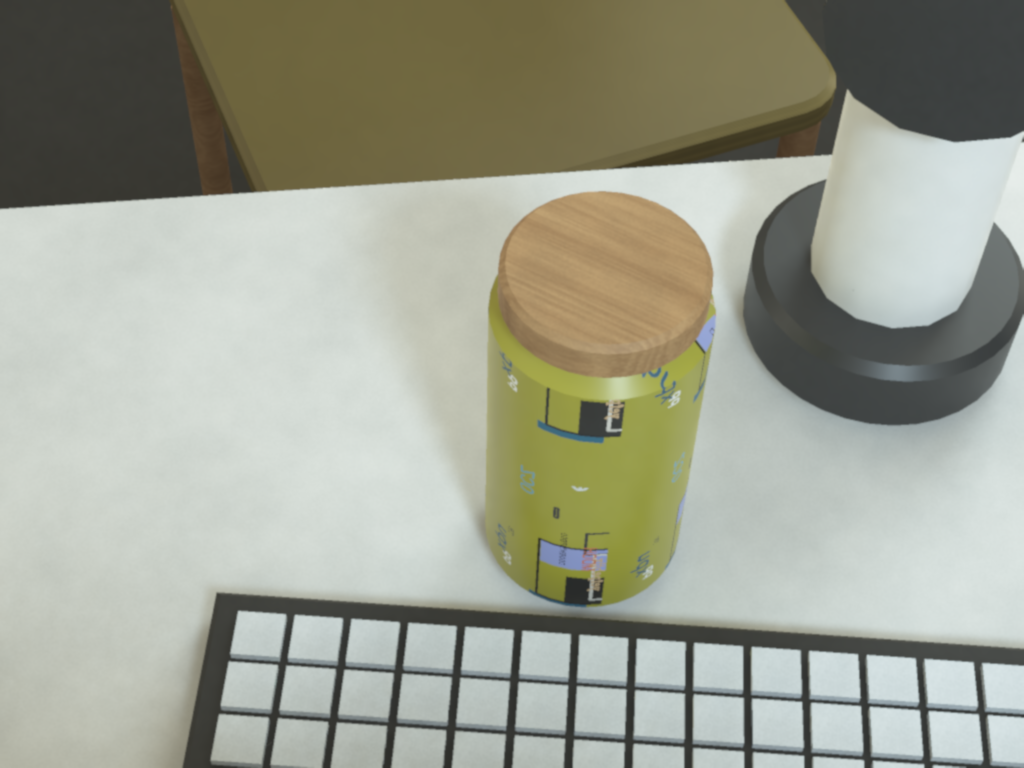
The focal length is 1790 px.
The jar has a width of 66 mm.
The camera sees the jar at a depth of 517 mm.
